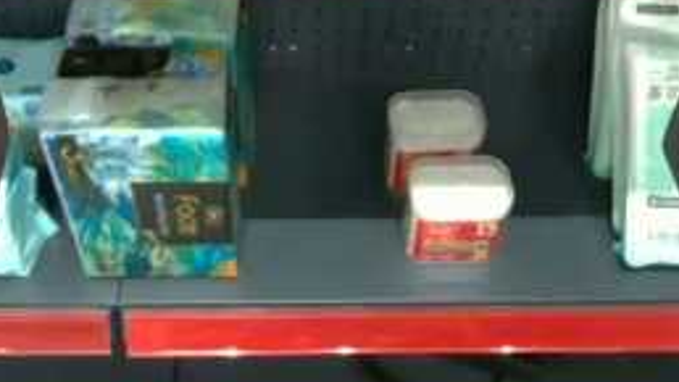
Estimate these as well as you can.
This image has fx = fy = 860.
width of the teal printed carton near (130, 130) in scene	5.0 inches
